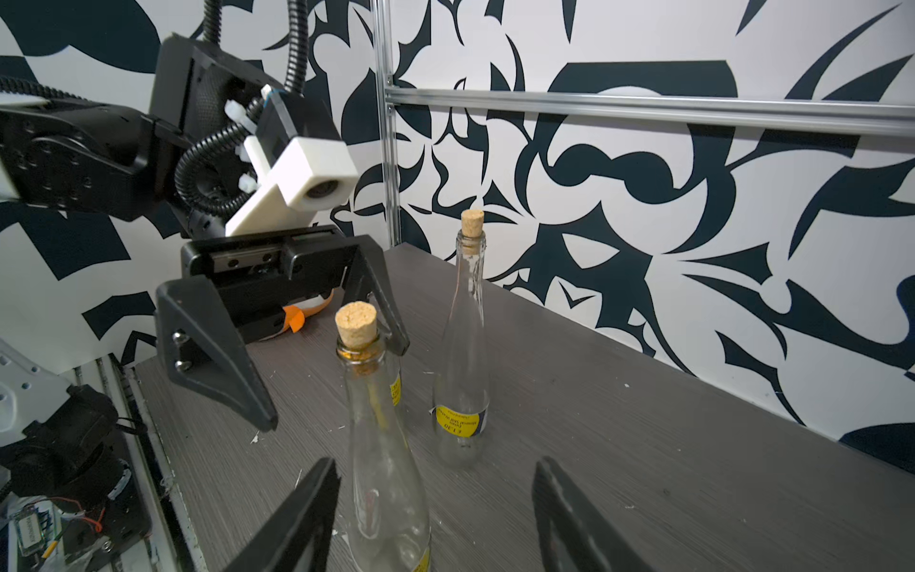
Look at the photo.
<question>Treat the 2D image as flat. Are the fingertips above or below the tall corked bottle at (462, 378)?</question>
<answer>below</answer>
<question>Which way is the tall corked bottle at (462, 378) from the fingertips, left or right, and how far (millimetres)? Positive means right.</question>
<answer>22</answer>
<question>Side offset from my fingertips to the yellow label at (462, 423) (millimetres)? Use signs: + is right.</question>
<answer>23</answer>
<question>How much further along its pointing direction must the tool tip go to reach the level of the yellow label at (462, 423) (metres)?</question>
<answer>0.210</answer>
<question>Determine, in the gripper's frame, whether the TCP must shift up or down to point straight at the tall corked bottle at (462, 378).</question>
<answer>down</answer>
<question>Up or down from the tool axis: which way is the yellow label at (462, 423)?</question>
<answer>down</answer>
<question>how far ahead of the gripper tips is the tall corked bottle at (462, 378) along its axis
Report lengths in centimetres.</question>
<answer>21.4</answer>
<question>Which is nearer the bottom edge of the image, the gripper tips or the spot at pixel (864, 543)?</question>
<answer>the spot at pixel (864, 543)</answer>
